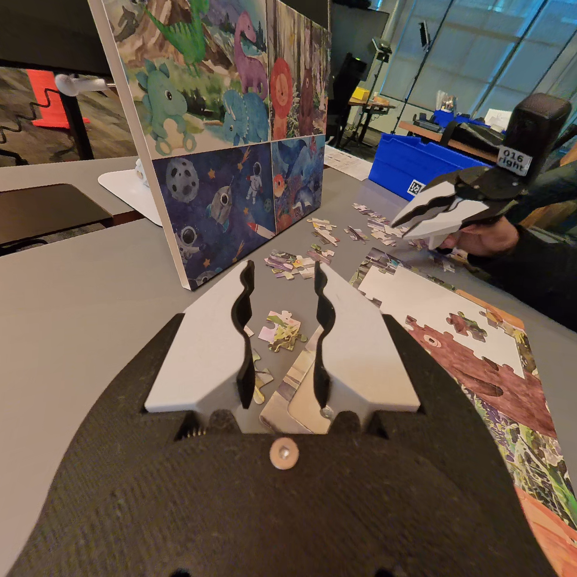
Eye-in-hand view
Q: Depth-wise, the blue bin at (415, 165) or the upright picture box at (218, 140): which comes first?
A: That's the upright picture box.
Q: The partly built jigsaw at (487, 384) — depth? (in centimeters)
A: It's roughly 23.1 centimeters from the lens.
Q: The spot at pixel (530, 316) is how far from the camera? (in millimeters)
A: It's about 336 millimeters away.
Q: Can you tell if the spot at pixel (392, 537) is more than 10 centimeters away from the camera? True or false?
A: False.
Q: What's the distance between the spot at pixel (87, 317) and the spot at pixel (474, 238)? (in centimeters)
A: Estimated: 46.3 centimeters.
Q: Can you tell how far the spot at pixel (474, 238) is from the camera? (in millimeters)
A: That's 349 millimeters.
